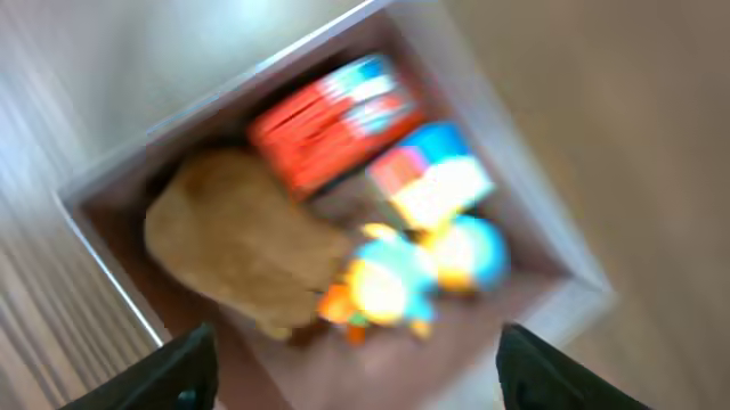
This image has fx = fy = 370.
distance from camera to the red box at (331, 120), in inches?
Around 7.5 in
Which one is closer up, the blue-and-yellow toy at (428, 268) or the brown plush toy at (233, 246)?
The brown plush toy
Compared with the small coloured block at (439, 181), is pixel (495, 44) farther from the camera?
Yes
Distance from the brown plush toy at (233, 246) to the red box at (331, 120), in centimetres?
Around 7.9 cm
